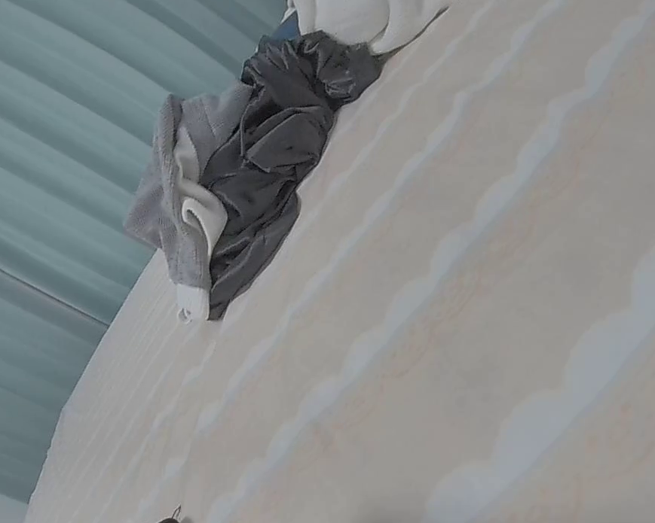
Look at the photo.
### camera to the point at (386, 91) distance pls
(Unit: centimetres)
34.0 cm

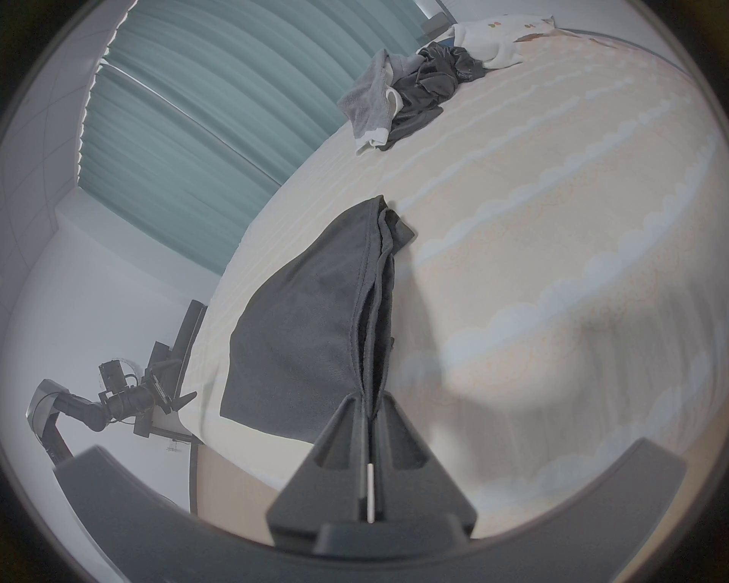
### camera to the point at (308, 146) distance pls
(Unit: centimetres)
129.7 cm

